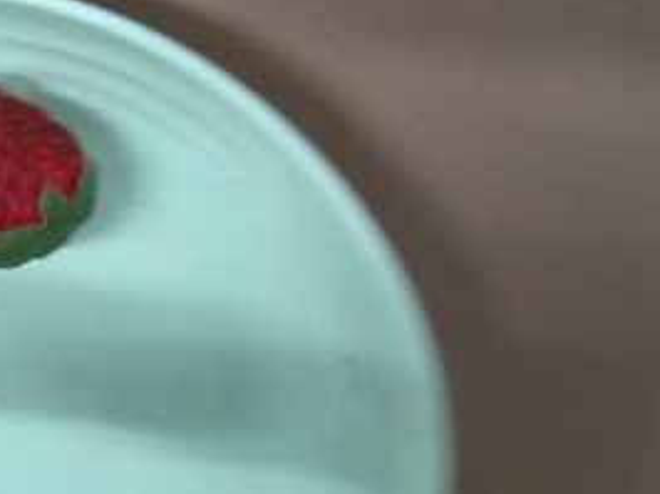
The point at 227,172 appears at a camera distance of 7.7 inches.
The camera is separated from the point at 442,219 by 8.0 inches.
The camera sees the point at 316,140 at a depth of 7.8 inches.
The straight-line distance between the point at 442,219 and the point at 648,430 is 2.6 inches.
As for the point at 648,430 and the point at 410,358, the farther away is the point at 648,430.
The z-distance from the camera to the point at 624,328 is 8.3 inches.
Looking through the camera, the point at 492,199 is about 8.0 inches away.
